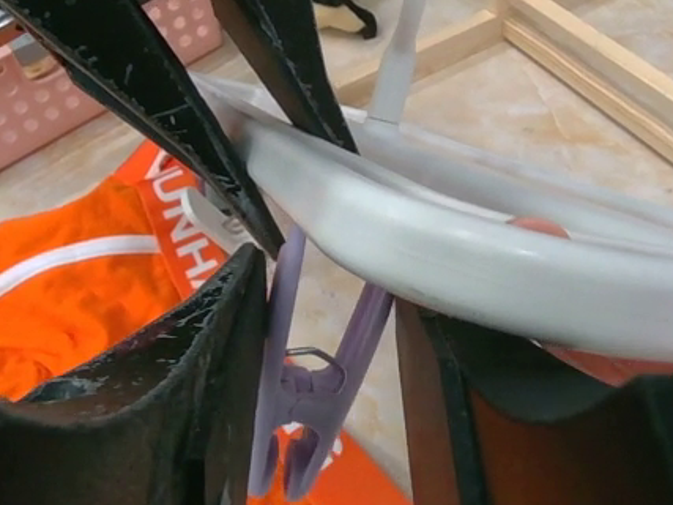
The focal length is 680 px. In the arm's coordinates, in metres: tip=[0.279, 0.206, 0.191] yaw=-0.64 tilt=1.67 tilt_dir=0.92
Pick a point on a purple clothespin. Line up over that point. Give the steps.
Purple clothespin: pixel (304, 398)
Going straight down, the gripper lands at: (335, 259)
Gap right in the picture ≈ -0.008 m
Gap up in the picture ≈ -0.023 m
Picture right, in the arm's axes = (cos(yaw), sin(yaw)) = (cos(-0.64), sin(-0.64)) = (0.802, -0.597)
Picture up, in the arm's axes = (-sin(yaw), cos(yaw)) = (0.597, 0.802)
Move = gap right × picture right + gap up × picture up = -0.008 × (0.802, -0.597) + (-0.023) × (0.597, 0.802) = (-0.020, -0.014) m
New position = tip + move = (0.279, 0.206) + (-0.020, -0.014) = (0.259, 0.192) m
Length of the move = √((-0.020)² + (-0.014)²) = 0.024 m
Already lined up (within 0.02 m)? 0.024 ≥ 0.02, so no
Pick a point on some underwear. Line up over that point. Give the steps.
Underwear: pixel (81, 270)
Going straight down, the gripper lands at: (335, 259)
Gap right in the picture ≈ -0.142 m
Gap up in the picture ≈ 0.114 m
Picture right, in the arm's axes = (cos(yaw), sin(yaw)) = (cos(-0.64), sin(-0.64)) = (0.802, -0.597)
Picture up, in the arm's axes = (-sin(yaw), cos(yaw)) = (0.597, 0.802)
Move = gap right × picture right + gap up × picture up = -0.142 × (0.802, -0.597) + 0.114 × (0.597, 0.802) = (-0.046, 0.176) m
New position = tip + move = (0.279, 0.206) + (-0.046, 0.176) = (0.233, 0.382) m
Length of the move = √((-0.046)² + 0.176²) = 0.182 m
Already lined up (within 0.02 m)? 0.182 ≥ 0.02, so no
